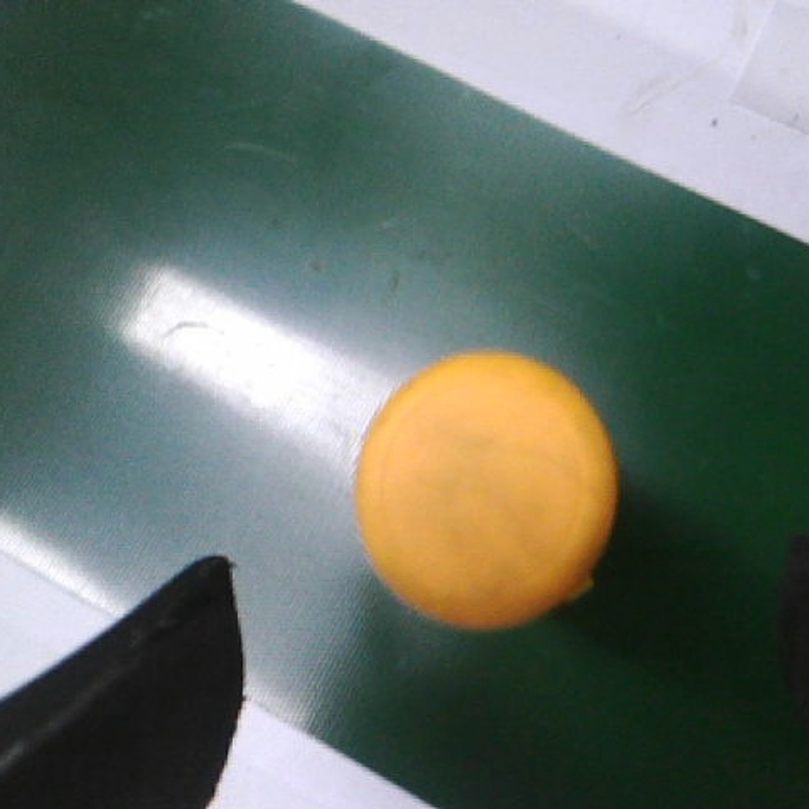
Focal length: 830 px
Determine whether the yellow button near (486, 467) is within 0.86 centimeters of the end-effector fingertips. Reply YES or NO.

NO.

